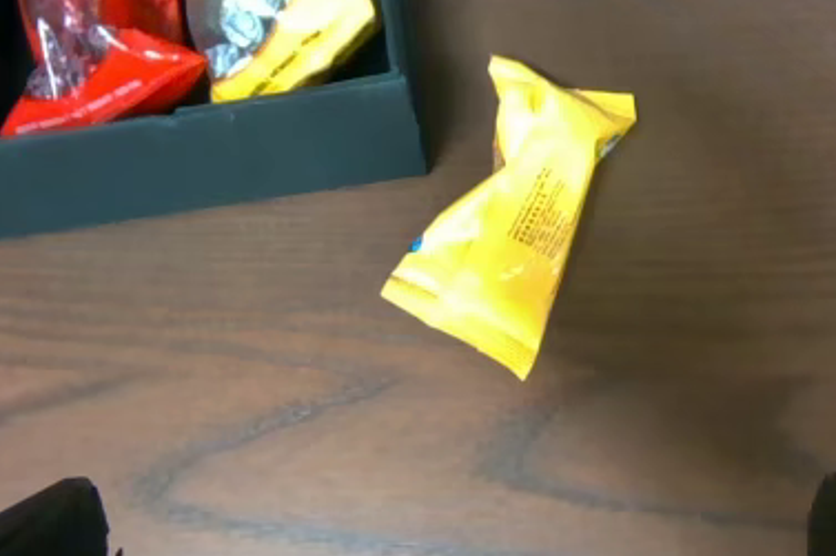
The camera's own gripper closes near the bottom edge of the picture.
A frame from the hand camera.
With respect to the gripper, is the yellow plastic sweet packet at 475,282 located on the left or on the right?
right

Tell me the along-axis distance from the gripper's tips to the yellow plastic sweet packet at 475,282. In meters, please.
~0.180 meters

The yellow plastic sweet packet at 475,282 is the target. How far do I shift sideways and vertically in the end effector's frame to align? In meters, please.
right: 0.010 meters; down: 0.049 meters

